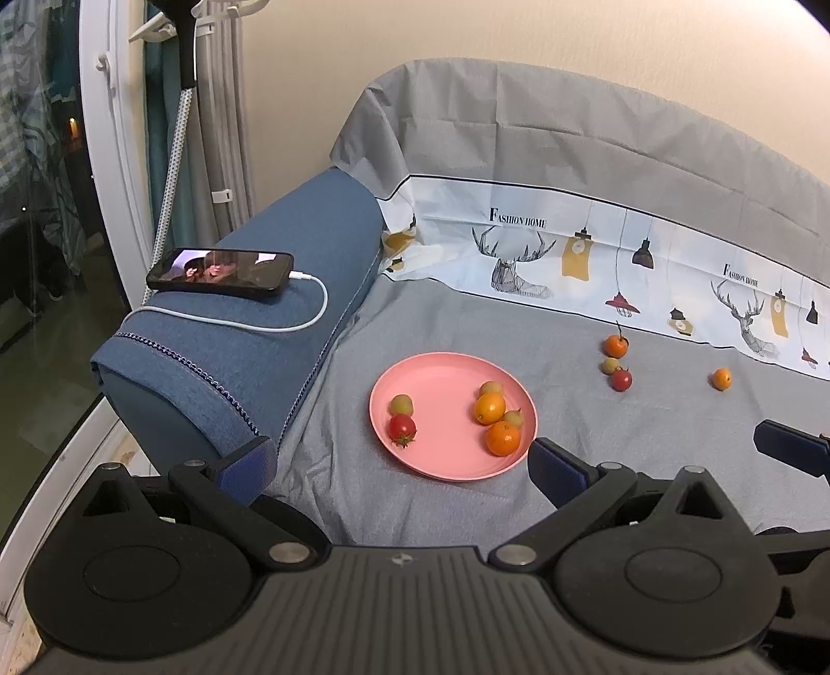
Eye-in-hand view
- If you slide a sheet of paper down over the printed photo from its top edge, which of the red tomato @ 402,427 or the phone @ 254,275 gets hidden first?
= the phone
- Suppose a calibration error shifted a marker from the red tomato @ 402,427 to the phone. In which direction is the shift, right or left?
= left
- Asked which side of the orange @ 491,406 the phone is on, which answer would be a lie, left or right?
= right
